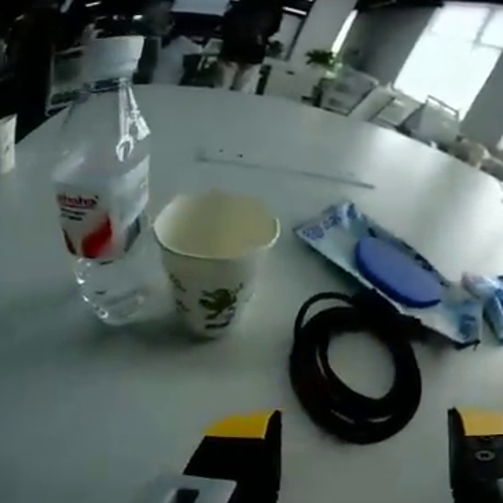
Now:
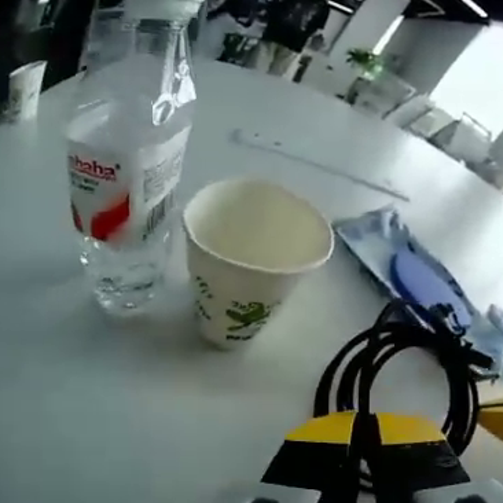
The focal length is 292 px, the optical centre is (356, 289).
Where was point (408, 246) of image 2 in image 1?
[369, 232]
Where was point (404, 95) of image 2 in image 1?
[368, 88]
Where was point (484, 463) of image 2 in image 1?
hidden
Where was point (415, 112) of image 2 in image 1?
[379, 103]
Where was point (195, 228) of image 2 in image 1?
[164, 235]
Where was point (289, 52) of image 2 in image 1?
[248, 65]
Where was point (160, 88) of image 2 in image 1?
[119, 132]
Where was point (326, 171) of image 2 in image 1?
[289, 173]
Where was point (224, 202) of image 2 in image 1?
[188, 212]
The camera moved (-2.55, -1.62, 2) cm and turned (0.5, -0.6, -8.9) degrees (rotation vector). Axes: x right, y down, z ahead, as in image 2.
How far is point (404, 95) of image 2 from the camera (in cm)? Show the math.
Match in image 1: (368, 88)
Lens distortion: too large to triangulate
Depth by eye ≈ 248.6 cm
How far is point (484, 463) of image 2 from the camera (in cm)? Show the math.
Match in image 1: hidden, so can't triangulate
Depth by eye ≈ 19.8 cm
